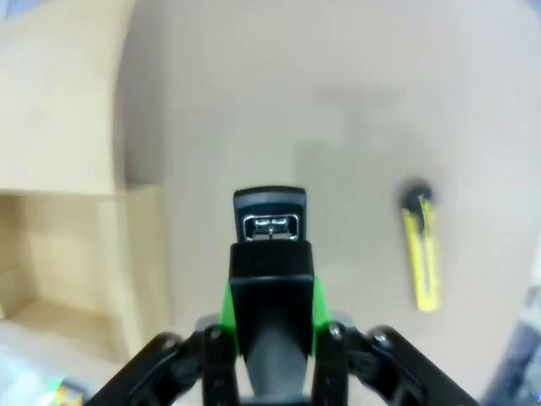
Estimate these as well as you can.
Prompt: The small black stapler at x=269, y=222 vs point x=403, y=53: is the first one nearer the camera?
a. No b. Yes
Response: b

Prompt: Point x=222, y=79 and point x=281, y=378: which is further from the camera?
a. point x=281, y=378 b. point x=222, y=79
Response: b

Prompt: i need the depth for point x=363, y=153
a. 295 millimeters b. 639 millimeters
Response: a

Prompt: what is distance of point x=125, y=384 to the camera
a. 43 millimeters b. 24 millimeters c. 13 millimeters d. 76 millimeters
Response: d

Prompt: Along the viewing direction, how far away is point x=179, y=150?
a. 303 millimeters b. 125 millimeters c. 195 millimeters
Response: a

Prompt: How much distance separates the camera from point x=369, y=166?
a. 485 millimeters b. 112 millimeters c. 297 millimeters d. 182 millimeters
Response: c

